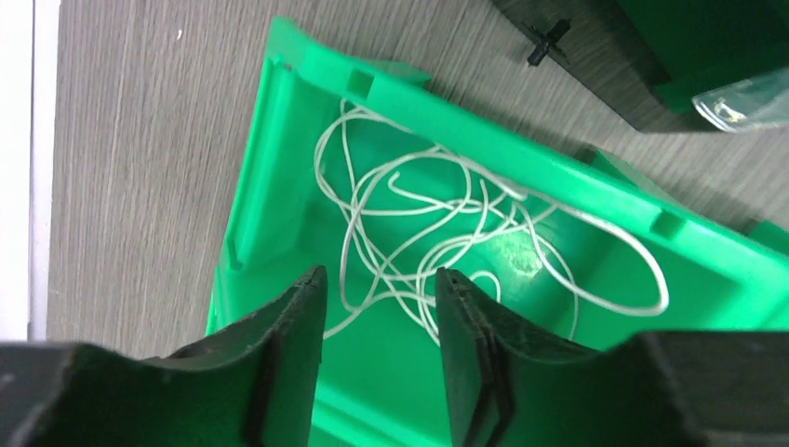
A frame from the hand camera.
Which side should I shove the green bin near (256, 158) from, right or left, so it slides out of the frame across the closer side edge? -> right
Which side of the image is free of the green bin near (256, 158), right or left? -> right
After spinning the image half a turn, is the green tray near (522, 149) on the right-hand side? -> no
